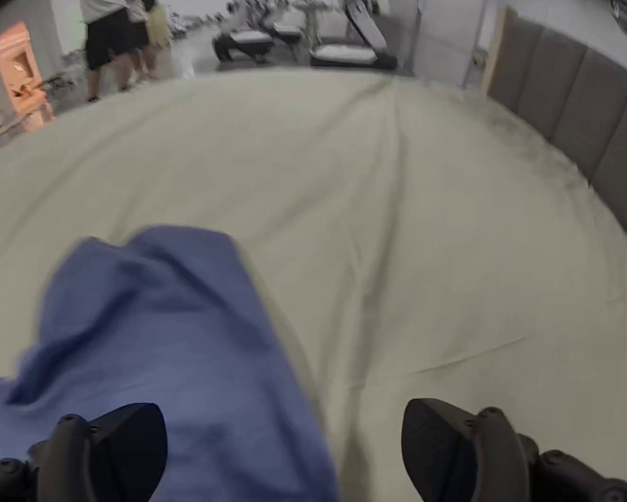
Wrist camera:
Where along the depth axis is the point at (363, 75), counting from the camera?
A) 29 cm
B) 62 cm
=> B) 62 cm
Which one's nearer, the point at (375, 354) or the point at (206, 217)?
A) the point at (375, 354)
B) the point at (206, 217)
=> A) the point at (375, 354)
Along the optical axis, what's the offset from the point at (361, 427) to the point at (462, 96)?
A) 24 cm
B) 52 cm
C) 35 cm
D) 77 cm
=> B) 52 cm
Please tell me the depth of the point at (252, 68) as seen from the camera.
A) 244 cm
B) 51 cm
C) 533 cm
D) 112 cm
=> A) 244 cm
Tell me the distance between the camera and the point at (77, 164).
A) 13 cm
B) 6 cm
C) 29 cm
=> C) 29 cm
